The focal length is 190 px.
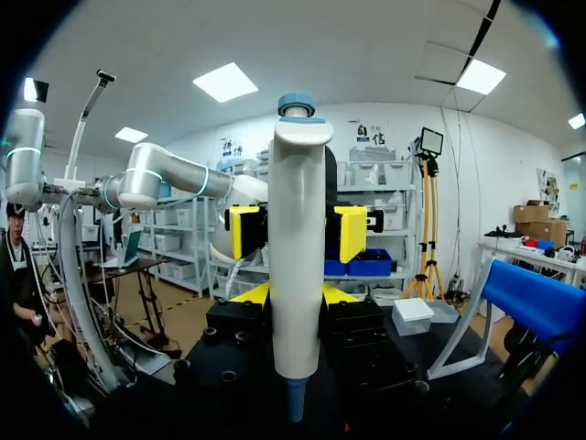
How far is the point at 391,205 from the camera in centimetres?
155.4

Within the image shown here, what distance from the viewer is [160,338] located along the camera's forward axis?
105.7 cm

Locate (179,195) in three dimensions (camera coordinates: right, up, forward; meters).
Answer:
(-1.831, 0.289, 2.591)

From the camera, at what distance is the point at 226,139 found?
2.762m

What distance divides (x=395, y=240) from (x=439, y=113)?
1958 mm

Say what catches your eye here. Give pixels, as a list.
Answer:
- pipette [298,248]

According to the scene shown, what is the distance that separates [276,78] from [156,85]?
1.490 metres

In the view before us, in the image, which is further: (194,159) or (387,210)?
(194,159)

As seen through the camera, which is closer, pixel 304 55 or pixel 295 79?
pixel 304 55

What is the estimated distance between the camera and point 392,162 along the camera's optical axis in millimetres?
1638

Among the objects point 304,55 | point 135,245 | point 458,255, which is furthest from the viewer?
point 458,255

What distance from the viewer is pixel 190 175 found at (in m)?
0.536

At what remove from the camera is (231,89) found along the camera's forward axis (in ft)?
6.105

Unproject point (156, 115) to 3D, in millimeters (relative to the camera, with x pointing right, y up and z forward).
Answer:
(-2158, 1518, 2076)

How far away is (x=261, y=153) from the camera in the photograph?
2.016 metres

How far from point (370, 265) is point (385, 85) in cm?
204.1

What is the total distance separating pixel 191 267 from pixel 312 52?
322.7cm

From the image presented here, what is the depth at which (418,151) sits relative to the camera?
4.446 feet
